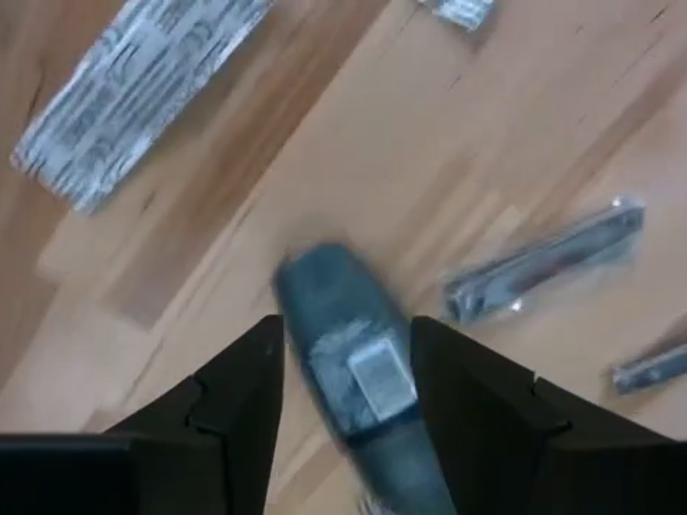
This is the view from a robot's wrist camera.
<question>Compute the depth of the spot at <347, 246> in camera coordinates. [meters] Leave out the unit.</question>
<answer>0.164</answer>
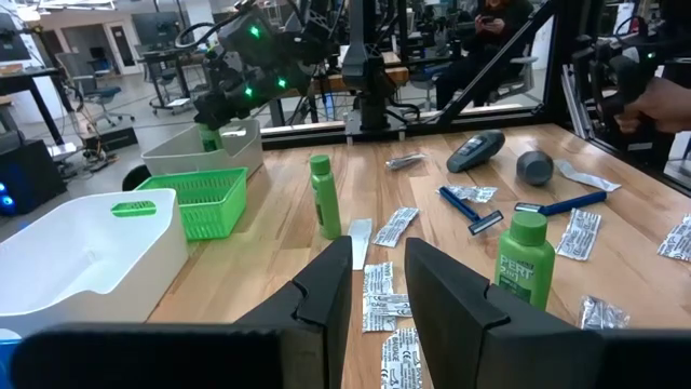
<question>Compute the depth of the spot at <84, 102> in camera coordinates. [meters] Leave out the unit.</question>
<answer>3.716</answer>
